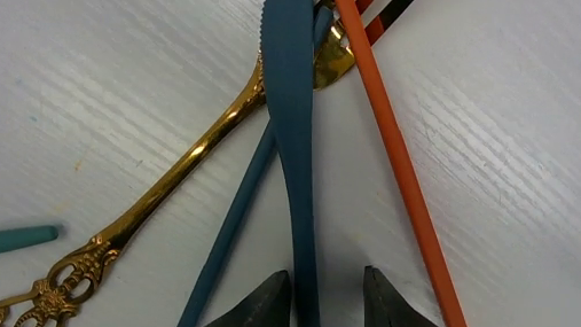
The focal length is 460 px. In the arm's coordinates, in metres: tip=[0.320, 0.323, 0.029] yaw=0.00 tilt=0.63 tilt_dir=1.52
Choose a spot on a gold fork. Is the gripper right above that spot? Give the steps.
Gold fork: at (59, 295)
Spot straight below the gripper: (326, 277)
Gap right in the picture ≈ -0.086 m
Gap up in the picture ≈ -0.003 m
Picture right, in the arm's axes = (cos(yaw), sin(yaw)) = (cos(0.00), sin(0.00)) = (1.000, 0.000)
Picture up, in the arm's axes = (-sin(yaw), cos(yaw)) = (0.000, 1.000)
Move = gap right · picture right + gap up · picture up = -0.086 · (1.000, 0.000) + (-0.003) · (0.000, 1.000) = (-0.086, -0.003) m
New position = tip + move = (0.320, 0.323) + (-0.086, -0.003) = (0.234, 0.320) m
Distance to move = √((-0.086)² + (-0.003)²) = 0.086 m
Lined up (within 0.02 m)? 0.086 ≥ 0.02, so no
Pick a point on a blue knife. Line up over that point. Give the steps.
Blue knife: at (288, 4)
Spot straight below the gripper: (326, 277)
Gap right in the picture ≈ -0.009 m
Gap up in the picture ≈ 0.082 m
Picture right, in the arm's axes = (cos(yaw), sin(yaw)) = (cos(0.00), sin(0.00)) = (1.000, 0.000)
Picture up, in the arm's axes = (-sin(yaw), cos(yaw)) = (0.000, 1.000)
Move = gap right · picture right + gap up · picture up = -0.009 · (1.000, 0.000) + 0.082 · (0.000, 1.000) = (-0.009, 0.082) m
New position = tip + move = (0.320, 0.323) + (-0.009, 0.082) = (0.311, 0.405) m
Distance to move = √((-0.009)² + 0.082²) = 0.082 m
Already lined up (within 0.02 m)? 0.082 ≥ 0.02, so no
